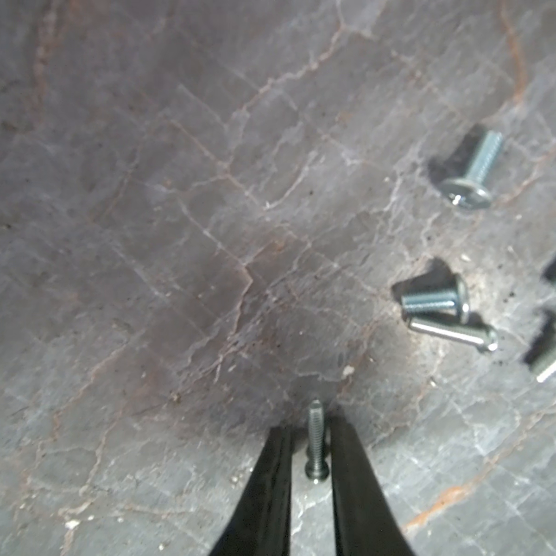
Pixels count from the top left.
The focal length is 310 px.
the seemingly threaded screw @ (x=479, y=337) lateral offset: 45 millimeters to the right.
the long silver screw @ (x=316, y=468) distance (gripper tips): 7 millimeters.
the seemingly threaded screw @ (x=479, y=337) above/below tool axis (wrist cam): 37 millimeters up.
